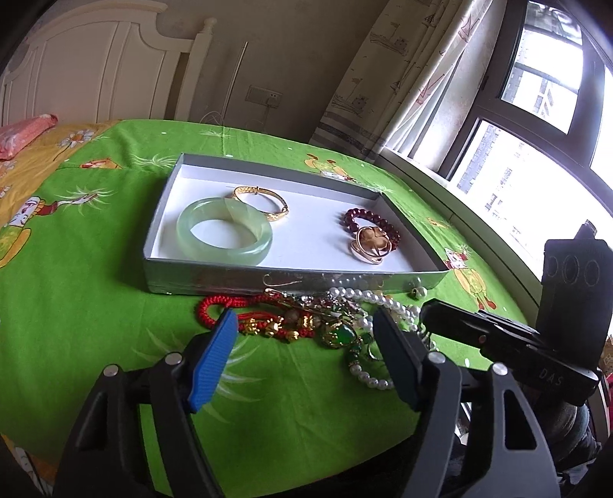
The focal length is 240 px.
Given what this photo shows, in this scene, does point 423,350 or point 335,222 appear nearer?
point 423,350

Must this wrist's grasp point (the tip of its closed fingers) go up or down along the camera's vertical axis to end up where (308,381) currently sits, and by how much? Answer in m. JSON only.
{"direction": "down", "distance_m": 0.042}

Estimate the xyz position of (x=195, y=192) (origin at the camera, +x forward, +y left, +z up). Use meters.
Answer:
(0.223, 0.116, 0.063)

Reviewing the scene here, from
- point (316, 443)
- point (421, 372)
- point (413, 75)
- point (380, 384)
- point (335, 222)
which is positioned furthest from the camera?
point (413, 75)

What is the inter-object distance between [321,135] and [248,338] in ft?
3.21

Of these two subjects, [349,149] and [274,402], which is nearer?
[274,402]

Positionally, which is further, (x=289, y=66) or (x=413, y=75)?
(x=289, y=66)

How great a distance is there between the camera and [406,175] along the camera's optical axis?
2.241ft

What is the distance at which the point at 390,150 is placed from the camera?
2.449ft

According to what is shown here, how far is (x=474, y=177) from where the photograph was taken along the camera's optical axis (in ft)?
2.77

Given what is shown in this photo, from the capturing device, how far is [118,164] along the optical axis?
0.705 feet

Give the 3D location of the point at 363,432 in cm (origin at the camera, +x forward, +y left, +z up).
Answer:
(10.7, -3.4, -10.7)

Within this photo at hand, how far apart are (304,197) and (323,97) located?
1.07m

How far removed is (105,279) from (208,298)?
7.7 centimetres

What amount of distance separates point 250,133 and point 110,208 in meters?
0.40

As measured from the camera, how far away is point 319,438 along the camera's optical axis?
9.9cm

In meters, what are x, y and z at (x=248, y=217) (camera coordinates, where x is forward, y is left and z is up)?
(0.197, 0.049, 0.030)

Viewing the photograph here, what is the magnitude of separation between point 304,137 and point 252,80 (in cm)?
43.2

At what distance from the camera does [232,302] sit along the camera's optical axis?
0.14 meters

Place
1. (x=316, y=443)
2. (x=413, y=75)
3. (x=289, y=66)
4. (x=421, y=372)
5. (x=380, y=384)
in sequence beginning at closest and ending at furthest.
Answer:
(x=421, y=372)
(x=316, y=443)
(x=380, y=384)
(x=413, y=75)
(x=289, y=66)

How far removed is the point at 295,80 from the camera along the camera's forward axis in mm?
954

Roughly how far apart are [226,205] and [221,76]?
3.464 feet

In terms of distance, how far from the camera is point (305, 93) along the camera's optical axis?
102.1 centimetres

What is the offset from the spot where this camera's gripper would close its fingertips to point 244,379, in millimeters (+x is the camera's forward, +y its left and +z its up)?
(-17, 33, -35)

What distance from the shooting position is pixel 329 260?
0.717 ft

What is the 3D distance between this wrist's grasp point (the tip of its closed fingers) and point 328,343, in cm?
3.3

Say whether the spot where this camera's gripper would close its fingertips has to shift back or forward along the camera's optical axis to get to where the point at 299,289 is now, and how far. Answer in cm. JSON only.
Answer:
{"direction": "forward", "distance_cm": 3.6}
